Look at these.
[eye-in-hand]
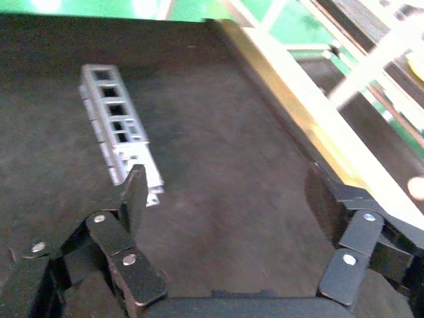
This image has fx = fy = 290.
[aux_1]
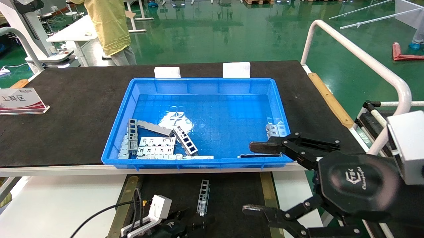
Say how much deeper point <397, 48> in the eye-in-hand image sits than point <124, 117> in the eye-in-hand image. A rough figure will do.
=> 277 mm.
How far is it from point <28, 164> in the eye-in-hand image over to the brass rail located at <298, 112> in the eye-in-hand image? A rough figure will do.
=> 315 mm.
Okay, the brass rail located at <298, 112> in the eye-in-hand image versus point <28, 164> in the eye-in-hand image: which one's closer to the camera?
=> Point <28, 164> in the eye-in-hand image.
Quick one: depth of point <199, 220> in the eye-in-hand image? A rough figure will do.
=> 238 mm.
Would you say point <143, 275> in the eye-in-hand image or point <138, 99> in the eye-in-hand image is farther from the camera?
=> Point <138, 99> in the eye-in-hand image.
